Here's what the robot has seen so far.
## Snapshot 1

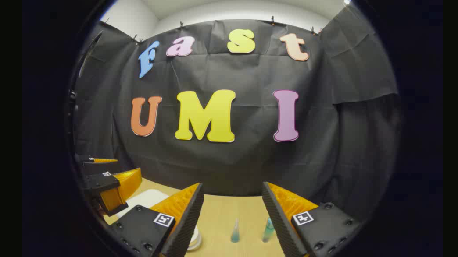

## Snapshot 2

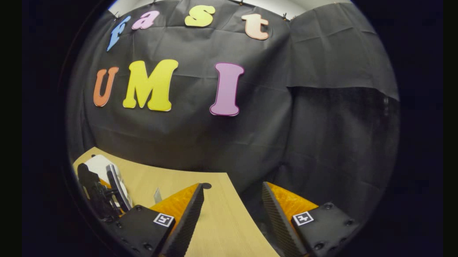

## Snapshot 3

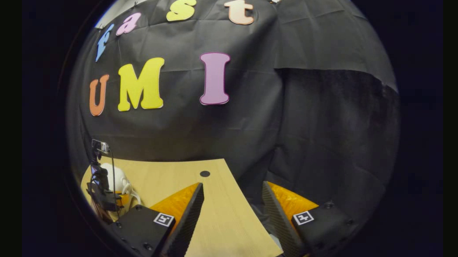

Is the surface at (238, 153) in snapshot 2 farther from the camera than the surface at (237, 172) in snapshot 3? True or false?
False.

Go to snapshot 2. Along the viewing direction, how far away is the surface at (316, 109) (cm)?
72.7 cm.

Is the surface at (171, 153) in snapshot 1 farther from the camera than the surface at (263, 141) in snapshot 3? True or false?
False.

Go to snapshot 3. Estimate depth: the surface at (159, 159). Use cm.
78.4 cm.

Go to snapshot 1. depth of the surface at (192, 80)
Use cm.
83.1 cm.

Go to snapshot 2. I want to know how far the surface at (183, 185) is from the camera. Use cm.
58.6 cm.

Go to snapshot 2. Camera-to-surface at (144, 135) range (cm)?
67.9 cm.

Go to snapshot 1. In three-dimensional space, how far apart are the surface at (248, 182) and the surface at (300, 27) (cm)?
153.4 cm.

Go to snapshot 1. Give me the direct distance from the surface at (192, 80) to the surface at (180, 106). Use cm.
20.4 cm.

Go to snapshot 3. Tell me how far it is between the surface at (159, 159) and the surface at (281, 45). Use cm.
121.1 cm.

